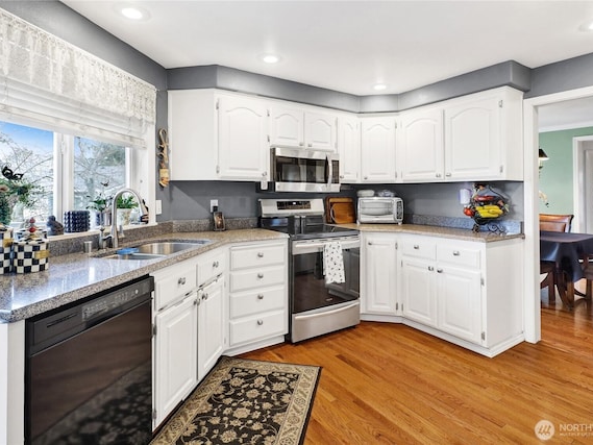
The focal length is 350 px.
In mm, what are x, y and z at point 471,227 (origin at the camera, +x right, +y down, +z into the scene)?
(1710, 51, 3423)

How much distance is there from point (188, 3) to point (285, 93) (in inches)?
54.1

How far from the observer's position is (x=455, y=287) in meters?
2.93

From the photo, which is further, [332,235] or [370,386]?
[332,235]

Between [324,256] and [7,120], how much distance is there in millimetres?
2289

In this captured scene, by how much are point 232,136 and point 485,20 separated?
199 cm

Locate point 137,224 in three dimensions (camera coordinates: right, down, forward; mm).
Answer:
(-1241, 17, 2737)

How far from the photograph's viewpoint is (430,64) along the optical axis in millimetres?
2912

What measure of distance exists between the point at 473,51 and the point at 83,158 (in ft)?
9.53

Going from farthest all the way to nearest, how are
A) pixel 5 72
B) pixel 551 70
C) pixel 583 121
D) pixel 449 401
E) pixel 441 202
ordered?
pixel 583 121 > pixel 441 202 > pixel 551 70 > pixel 449 401 > pixel 5 72

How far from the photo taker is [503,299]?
290 centimetres

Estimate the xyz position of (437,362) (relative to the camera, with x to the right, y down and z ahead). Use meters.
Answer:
(1.08, 1.07, 2.68)

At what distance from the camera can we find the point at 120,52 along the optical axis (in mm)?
2463

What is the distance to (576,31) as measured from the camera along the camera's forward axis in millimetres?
2343

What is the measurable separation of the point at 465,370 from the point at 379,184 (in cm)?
225

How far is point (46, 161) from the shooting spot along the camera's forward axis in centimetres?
203

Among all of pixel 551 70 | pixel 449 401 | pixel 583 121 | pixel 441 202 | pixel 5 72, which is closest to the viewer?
pixel 5 72

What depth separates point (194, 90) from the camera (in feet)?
9.78

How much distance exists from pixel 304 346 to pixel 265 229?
3.65 feet

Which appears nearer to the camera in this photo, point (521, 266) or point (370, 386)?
point (370, 386)

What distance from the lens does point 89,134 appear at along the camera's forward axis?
222 centimetres

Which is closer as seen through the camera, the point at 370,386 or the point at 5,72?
the point at 5,72

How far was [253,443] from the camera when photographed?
179 cm
